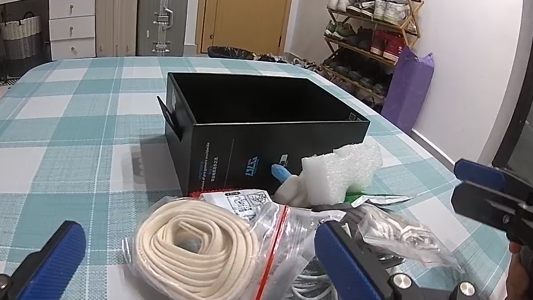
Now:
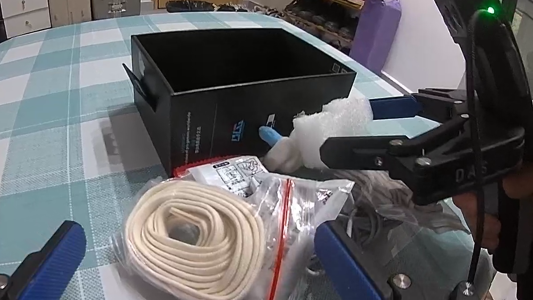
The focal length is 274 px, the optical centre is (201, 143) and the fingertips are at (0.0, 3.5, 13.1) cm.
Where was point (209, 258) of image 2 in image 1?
[205, 265]
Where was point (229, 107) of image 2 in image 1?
[246, 143]
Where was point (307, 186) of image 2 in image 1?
[302, 214]
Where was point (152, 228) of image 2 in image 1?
[161, 237]
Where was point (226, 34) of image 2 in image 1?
[255, 80]
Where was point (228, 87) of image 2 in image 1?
[247, 124]
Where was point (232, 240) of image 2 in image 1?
[228, 252]
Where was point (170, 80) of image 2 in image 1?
[195, 112]
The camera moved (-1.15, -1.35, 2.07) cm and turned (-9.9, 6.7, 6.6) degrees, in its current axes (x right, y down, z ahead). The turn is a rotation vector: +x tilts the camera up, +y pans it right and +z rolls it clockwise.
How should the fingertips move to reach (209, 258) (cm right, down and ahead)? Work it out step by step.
Same point in image 1: (205, 265)
Lens distortion: small
With the camera's turn undone = (205, 265) rotated by (9.9, -6.7, -6.6) degrees = (184, 213)
Disparity in y = 213 - 258 = -45 px
Pixels from centre = 213 - 143 = 70 px
Depth = (focal length * move down - pixels from centre * move ahead) / disparity = (274 * (-1.35) - 70 * 2.07) / (-45) = (-369.9 - 144.9) / (-45) = -514.8 / (-45) = 11.4 cm
Right of the camera ~ 0.4 cm
Down from the camera ~ 5.1 cm
Offset = (right, down, depth) - fingertips = (0.4, 5.1, 11.4) - (0.0, 3.5, 13.1) = (0.4, 1.6, -1.7) cm
Between the fingers? maybe
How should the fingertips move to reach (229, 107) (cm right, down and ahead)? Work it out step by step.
Same point in image 1: (246, 143)
Lens distortion: small
With the camera's turn undone = (246, 143) rotated by (9.9, -6.7, -6.6) degrees = (211, 92)
Disparity in x = 211 - 229 = -18 px
Pixels from centre = 211 - 201 = 10 px
Depth = (focal length * move right - pixels from centre * move ahead) / disparity = (274 * (-1.15) - 10 * 2.07) / (-18) = (-315.1 - 20.7) / (-18) = -335.8 / (-18) = 18.7 cm
Right of the camera = (x - centre x) * depth / focal length = (229 - 201) * 18.7 / 274 = 1.9 cm
Down from the camera = (y - centre y) * depth / focal length = (107 - 143) * 18.7 / 274 = -2.5 cm
Offset = (right, down, depth) - fingertips = (1.9, -2.5, 18.7) - (0.0, 3.5, 13.1) = (1.9, -6.0, 5.6) cm
Between the fingers? no
